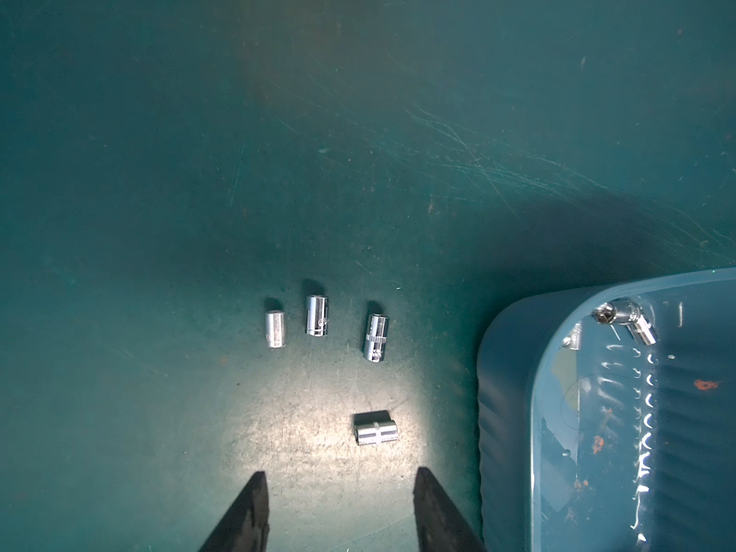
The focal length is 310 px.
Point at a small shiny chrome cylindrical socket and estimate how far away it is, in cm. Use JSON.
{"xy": [378, 323], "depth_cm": 17.9}
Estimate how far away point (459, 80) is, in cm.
18.1
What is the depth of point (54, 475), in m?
0.169
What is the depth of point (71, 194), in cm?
15.6
